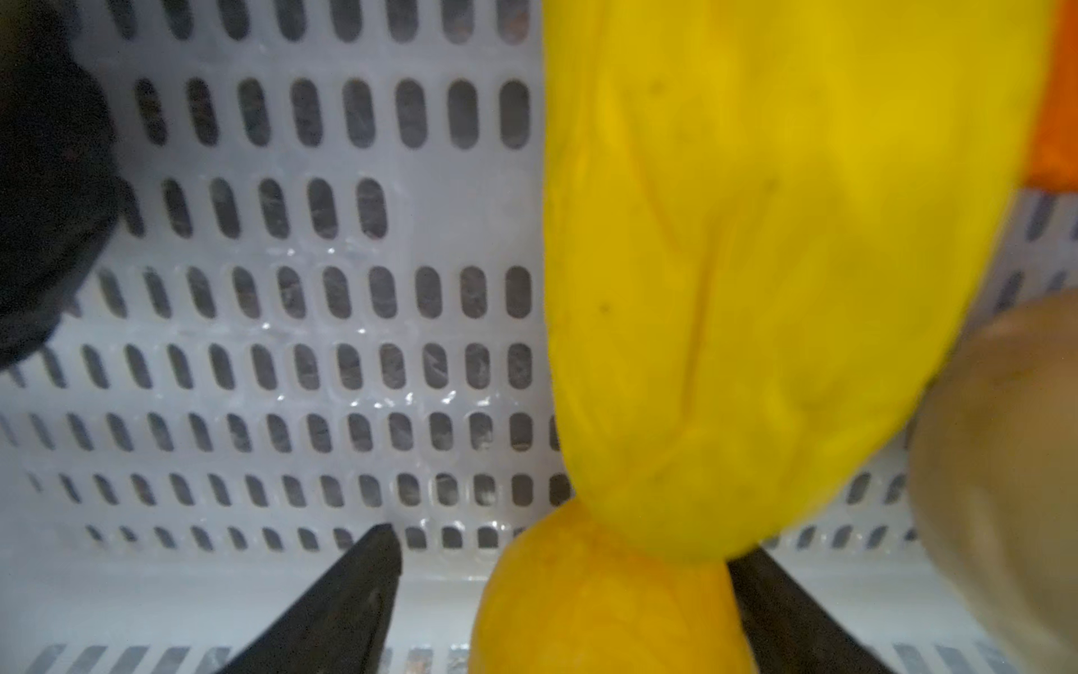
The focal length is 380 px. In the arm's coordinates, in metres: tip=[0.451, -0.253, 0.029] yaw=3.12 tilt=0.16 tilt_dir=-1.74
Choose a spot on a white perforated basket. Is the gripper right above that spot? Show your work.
White perforated basket: at (289, 375)
Going straight down, the gripper lands at: (541, 518)
Error right in the picture: about -0.060 m
Error up in the picture: about 0.041 m
Picture right, in the arm's axes = (cos(yaw), sin(yaw)) = (cos(3.12), sin(3.12)) = (-1.000, 0.022)
Picture up, in the arm's axes = (-sin(yaw), cos(yaw)) = (-0.022, -1.000)
Move = error right * picture right + error up * picture up = -0.060 * (-1.000, 0.022) + 0.041 * (-0.022, -1.000) = (0.059, -0.042) m
Target = tip + move = (0.451, -0.253) + (0.059, -0.042) = (0.510, -0.295) m
Distance to move = sqrt(0.059^2 + (-0.042)^2) = 0.072 m
Lined up (within 0.02 m)? 0.072 >= 0.02, so no
